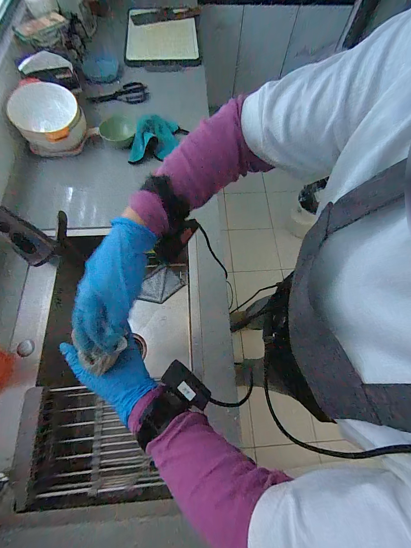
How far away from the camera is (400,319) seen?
18.1 cm

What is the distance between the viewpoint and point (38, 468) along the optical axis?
49.5 centimetres

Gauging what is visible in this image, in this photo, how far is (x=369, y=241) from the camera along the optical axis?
204 mm

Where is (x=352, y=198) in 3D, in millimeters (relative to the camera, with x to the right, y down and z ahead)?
(137, -70, 223)

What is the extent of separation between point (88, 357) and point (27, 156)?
0.728 m

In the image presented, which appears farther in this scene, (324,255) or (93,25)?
(93,25)

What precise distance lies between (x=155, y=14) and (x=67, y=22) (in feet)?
1.514

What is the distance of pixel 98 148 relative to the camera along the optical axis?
767 millimetres

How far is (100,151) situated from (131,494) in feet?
2.970

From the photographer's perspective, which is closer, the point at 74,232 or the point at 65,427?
the point at 65,427

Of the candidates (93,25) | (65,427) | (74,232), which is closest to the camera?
(65,427)

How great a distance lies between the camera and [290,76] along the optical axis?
256 mm

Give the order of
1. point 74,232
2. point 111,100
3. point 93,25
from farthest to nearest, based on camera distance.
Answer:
point 93,25 → point 111,100 → point 74,232

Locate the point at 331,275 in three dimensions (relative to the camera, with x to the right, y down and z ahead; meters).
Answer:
(0.135, 0.002, 0.257)

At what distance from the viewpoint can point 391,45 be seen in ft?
0.614

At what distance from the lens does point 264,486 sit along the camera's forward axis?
246 millimetres

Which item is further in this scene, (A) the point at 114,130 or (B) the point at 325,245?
(A) the point at 114,130

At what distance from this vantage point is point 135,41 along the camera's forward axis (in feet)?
3.444

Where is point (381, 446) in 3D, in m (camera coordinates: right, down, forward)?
(0.152, 0.149, 0.207)

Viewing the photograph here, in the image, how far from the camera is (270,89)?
0.264 metres

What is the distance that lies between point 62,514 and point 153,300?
517 mm

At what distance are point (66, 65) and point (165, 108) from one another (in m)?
0.390

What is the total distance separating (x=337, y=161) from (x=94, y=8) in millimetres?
1408
